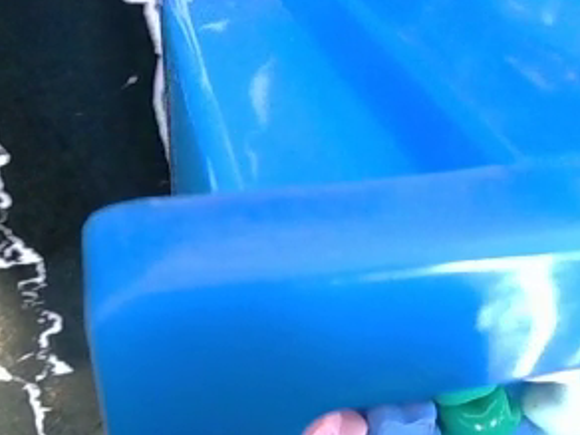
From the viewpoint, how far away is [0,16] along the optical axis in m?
0.15

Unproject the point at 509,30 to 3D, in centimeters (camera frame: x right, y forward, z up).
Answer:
(2.7, 10.0, 2.3)

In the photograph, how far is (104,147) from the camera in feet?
0.56

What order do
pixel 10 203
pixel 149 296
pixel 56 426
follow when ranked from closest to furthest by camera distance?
pixel 149 296 < pixel 10 203 < pixel 56 426

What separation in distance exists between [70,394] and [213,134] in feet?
0.40

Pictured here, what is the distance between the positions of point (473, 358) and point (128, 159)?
0.13m

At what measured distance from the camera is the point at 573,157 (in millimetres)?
63

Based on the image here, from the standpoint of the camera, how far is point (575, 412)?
0.20 m

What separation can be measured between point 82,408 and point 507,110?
5.76 inches

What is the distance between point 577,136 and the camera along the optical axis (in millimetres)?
76

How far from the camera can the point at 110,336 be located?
1.88 inches

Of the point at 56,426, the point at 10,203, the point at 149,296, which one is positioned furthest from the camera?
the point at 56,426

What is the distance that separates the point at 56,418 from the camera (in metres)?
0.19

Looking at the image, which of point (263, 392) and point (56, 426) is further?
point (56, 426)

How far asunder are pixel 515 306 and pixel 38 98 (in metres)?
0.13

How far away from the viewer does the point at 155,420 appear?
51 mm

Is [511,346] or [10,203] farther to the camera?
[10,203]

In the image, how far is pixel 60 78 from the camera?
164 millimetres

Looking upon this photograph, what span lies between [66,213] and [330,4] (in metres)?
0.09

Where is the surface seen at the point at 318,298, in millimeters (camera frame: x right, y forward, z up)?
(2, 50, -5)

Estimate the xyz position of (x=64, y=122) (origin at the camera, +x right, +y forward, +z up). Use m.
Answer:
(-0.049, 0.167, 0.020)

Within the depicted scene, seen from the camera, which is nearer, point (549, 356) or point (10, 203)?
point (549, 356)

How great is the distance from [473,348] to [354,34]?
5.6cm
